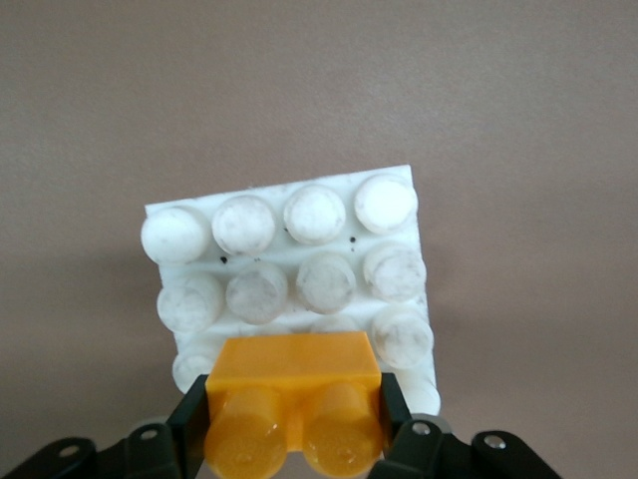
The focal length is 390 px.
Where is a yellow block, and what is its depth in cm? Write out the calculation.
Location: (286, 393)
Endpoints: (209, 407), (377, 403)
Apparent size = √((377 − 209)² + (407 − 403)²) = 168 px
True size ≈ 5.9 cm
Depth = focal length × true size / apparent size = 390 × 5.9 / 168 = 13.7 cm
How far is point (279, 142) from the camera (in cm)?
18.4
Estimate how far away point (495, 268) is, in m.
0.194
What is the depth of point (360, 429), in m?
0.124
